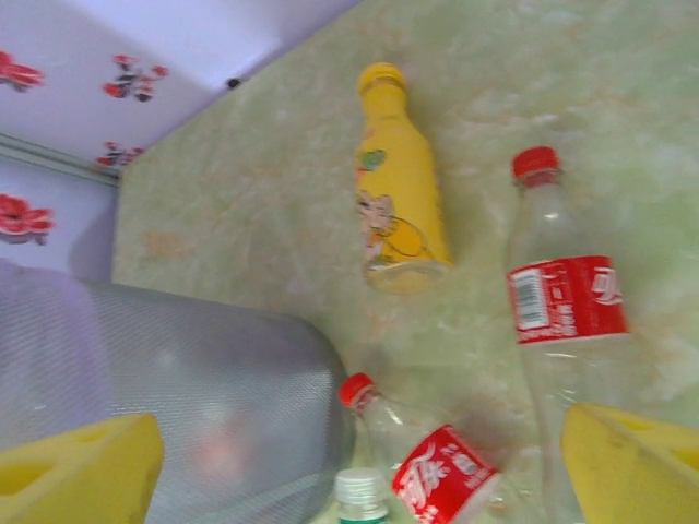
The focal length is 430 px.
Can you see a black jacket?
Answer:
no
does the point at <271, 282> sit closer to the lens than the point at <201, 485> does
Answer:
no
I'd like the distance from the camera to the point at <387, 26>. (Unit: centimetres) Use a full sentence.
Answer:
The distance between the lens and the point at <387, 26> is 43.8 cm.
Along the viewing direction, how far away is the red-capped bottle @ <563, 295> in centimetres? Use a full sentence.
Answer:
The red-capped bottle @ <563, 295> has a depth from the camera of 24.1 cm.
